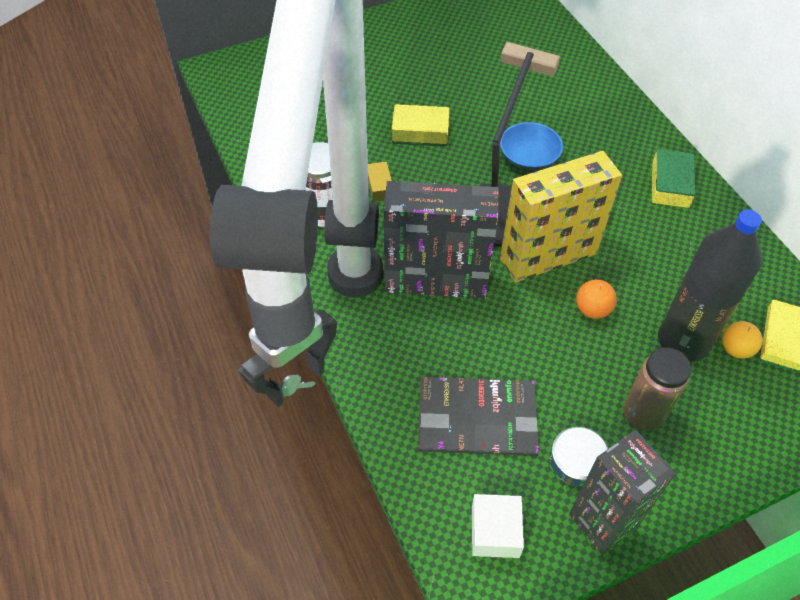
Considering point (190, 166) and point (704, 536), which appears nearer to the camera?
point (704, 536)

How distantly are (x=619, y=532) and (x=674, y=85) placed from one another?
0.93 metres

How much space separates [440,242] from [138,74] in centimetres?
191.8

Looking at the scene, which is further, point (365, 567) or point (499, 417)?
point (365, 567)

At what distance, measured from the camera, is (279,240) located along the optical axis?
0.68 meters

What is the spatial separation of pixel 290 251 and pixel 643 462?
0.57 metres

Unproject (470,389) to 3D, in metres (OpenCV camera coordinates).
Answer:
(0.112, 0.142, 1.307)

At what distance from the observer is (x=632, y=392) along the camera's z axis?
4.071 ft

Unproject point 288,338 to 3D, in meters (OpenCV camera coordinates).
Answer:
(-0.107, 0.037, 0.786)

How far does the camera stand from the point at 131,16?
3.00 meters

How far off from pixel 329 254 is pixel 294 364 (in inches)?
29.62

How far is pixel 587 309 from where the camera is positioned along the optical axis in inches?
53.62

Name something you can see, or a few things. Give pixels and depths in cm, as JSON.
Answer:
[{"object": "box", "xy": [439, 238], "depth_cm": 129.2}, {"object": "block", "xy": [378, 180], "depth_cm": 153.7}]

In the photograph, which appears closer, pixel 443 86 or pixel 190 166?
pixel 443 86

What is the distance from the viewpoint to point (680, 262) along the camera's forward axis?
146.5 centimetres

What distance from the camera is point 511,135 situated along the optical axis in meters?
1.62

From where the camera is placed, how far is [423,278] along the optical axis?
1383mm

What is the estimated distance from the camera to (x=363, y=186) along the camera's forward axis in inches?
48.65
